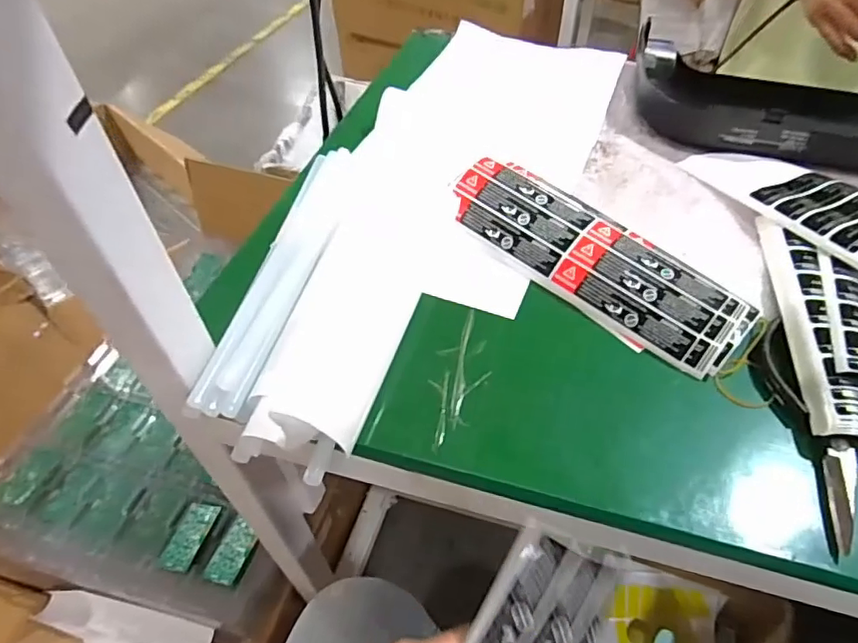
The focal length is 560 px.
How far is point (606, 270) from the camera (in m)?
0.445
